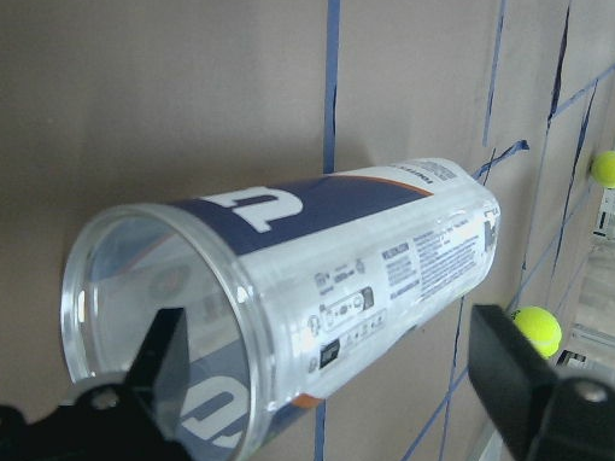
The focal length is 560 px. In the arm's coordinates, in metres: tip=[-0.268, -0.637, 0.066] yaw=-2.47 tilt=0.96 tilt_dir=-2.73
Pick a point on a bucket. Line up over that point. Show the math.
Bucket: pixel (376, 270)
Where the gripper would land: (330, 320)
Gap right in the image ≈ 0.028 m
Gap up in the image ≈ 0.002 m
Image right, in the arm's axes = (cos(yaw), sin(yaw)) = (cos(-2.47), sin(-2.47)) = (-0.783, -0.622)
Image up, in the arm's axes = (-sin(yaw), cos(yaw)) = (0.622, -0.783)
Move = gap right · image right + gap up · image up = 0.028 · (-0.783, -0.622) + 0.002 · (0.622, -0.783) = (-0.021, -0.019) m
Target = tip + move = (-0.268, -0.637) + (-0.021, -0.019) = (-0.289, -0.656) m
Length of the move = √((-0.021)² + (-0.019)²) = 0.028 m
Lined up to begin with (within 0.02 m)? 0.028 ≥ 0.02, so no
